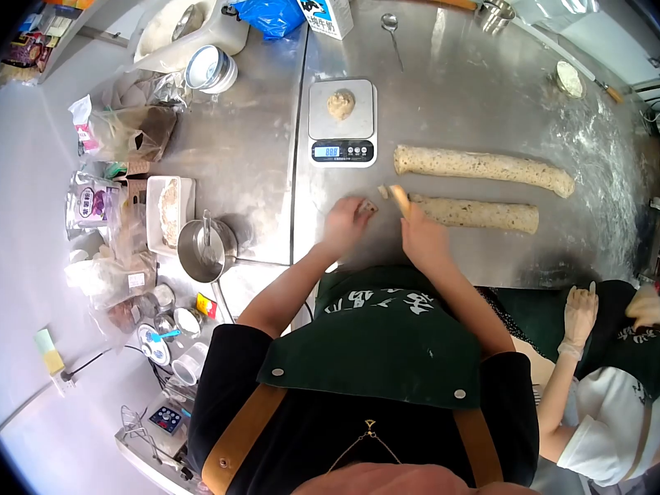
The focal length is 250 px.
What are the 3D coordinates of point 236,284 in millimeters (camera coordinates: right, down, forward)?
(-257, 100, 656)

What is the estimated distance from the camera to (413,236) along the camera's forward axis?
40.2 cm

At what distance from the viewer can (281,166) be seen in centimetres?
56.1

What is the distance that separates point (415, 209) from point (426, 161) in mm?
135

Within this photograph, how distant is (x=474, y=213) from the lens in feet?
1.52

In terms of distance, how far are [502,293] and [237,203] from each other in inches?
34.22

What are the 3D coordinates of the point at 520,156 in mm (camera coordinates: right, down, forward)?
(445, -218, 442)

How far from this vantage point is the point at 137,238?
0.67m

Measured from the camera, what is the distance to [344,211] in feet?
1.60

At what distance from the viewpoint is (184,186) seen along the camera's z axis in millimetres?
566

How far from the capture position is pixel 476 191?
50.8cm

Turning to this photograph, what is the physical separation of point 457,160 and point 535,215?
0.752 feet

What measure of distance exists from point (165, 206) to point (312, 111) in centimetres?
47.7

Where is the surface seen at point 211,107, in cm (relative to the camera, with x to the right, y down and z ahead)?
(-31.9, -37.4, 55.0)

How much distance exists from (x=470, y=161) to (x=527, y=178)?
150 millimetres

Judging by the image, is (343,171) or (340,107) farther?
(343,171)

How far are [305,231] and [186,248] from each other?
0.33 meters

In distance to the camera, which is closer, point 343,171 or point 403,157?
point 403,157

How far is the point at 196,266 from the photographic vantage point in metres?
0.61

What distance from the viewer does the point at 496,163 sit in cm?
43.0
